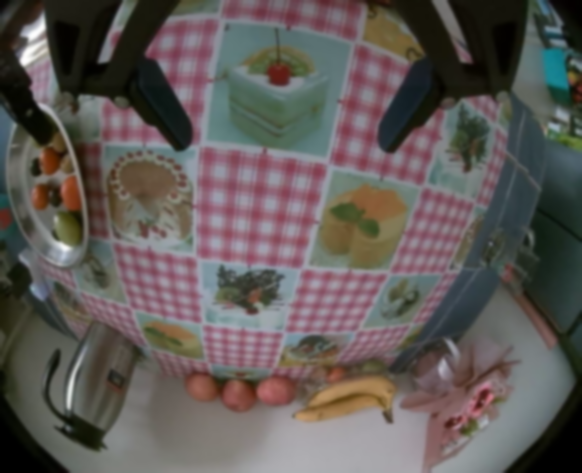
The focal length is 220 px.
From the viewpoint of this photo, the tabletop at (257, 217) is 23.0 centimeters away.
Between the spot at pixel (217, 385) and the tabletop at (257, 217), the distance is 39.3 centimeters.
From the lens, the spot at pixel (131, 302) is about 26.7 centimeters away.
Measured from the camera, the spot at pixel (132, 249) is 23.1 centimeters away.
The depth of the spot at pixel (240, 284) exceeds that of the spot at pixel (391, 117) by 18.0 centimeters.
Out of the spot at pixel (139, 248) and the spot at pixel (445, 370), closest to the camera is the spot at pixel (139, 248).
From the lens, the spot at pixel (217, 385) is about 35.6 centimeters away.
